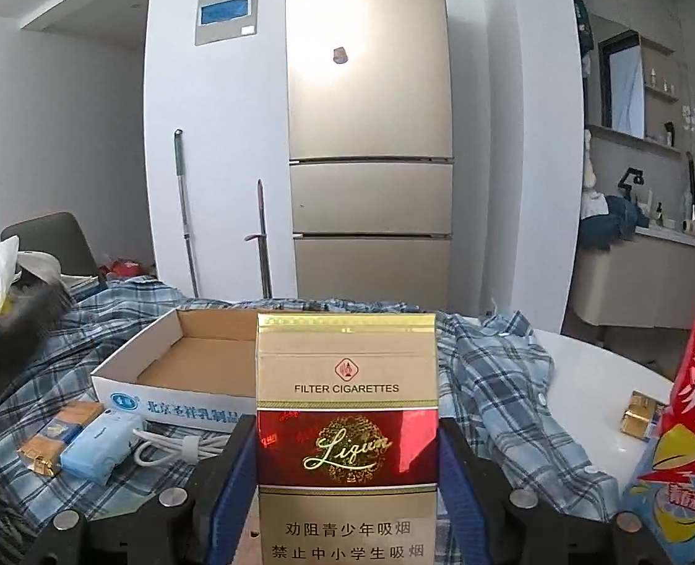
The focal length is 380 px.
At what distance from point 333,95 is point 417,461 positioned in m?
1.208

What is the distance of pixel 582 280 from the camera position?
130.9 cm

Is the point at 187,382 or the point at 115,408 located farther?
the point at 187,382

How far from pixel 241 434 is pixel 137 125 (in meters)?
3.995

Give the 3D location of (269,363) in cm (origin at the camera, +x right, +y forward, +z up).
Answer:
(-2.3, 10.7, -2.3)

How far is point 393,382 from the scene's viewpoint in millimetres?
105

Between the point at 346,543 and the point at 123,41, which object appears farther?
the point at 123,41

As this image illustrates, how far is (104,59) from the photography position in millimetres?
2517

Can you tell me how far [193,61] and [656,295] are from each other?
2.366m

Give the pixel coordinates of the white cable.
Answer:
(172,446)

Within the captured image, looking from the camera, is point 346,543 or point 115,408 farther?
point 115,408

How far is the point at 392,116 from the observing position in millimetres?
1116

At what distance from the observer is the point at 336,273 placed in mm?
1286

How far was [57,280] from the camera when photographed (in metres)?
0.510

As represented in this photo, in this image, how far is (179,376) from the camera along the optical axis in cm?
37.1

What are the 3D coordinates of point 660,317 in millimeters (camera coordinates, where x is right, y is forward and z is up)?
(1347, 1225, -101)

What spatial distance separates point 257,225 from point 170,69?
990mm

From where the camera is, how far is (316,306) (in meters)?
0.516
